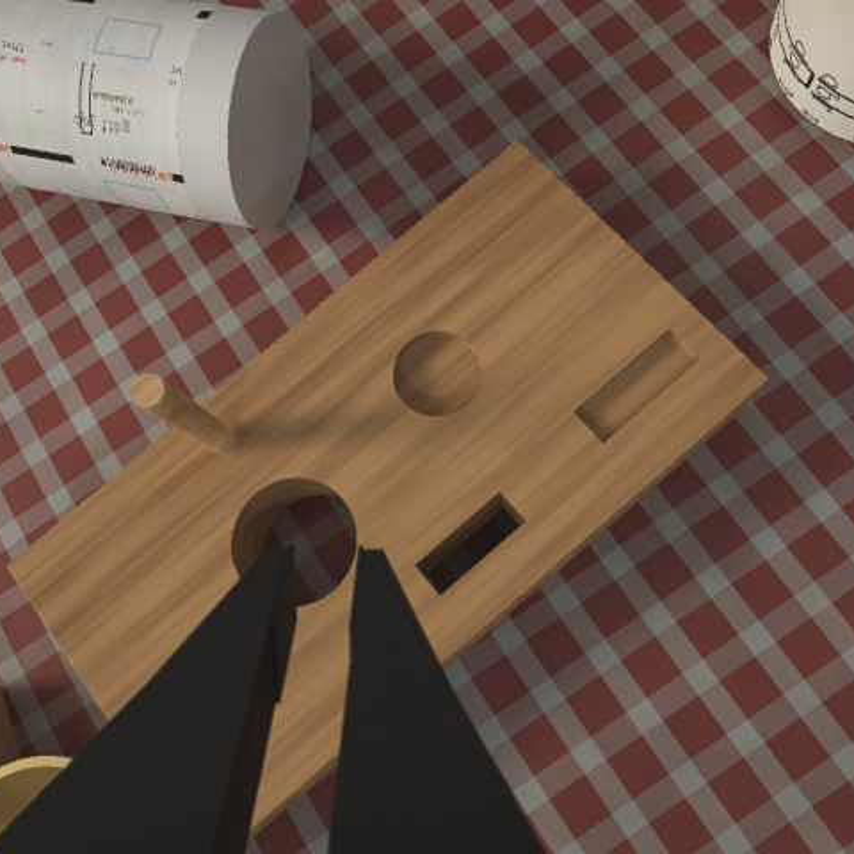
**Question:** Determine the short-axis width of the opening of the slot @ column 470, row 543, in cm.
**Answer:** 1.0

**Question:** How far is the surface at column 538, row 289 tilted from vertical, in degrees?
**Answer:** 90

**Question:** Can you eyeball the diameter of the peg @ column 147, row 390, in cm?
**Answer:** 0.8

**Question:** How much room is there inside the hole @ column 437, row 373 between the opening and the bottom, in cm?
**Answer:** 0.6

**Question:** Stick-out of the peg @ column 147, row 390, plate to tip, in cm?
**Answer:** 5.0

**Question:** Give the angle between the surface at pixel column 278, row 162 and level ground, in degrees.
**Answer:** 90

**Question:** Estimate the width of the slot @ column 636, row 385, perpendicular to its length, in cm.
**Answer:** 1.2

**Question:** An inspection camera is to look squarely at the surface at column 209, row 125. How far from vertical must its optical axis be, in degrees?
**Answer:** 34

